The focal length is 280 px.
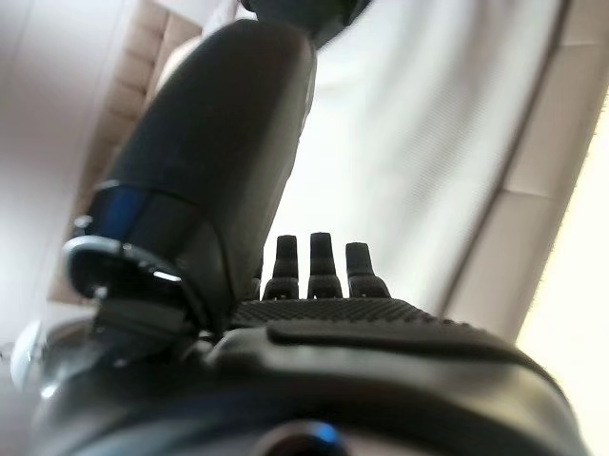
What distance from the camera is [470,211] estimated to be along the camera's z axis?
0.409 meters

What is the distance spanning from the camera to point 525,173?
0.394 m

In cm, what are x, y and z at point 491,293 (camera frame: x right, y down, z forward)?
(29.2, 9.4, 40.5)

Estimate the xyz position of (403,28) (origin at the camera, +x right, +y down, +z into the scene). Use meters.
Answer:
(0.165, -0.266, 0.393)

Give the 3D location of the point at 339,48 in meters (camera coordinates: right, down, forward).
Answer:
(0.087, -0.268, 0.441)

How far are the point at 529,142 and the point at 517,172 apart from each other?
4.2 cm

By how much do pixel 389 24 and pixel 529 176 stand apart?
0.924ft

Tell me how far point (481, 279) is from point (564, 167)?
0.186 meters

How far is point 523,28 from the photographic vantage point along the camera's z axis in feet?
1.276

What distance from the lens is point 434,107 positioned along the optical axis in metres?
0.391

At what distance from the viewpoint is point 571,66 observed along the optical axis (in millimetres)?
385

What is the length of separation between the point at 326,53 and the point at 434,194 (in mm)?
271

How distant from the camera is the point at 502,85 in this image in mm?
396

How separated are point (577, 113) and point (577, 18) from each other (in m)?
0.132

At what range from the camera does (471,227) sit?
41.2 cm

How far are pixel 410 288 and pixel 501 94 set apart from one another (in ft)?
0.963

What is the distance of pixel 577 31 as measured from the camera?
383 mm

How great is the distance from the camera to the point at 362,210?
0.397 m
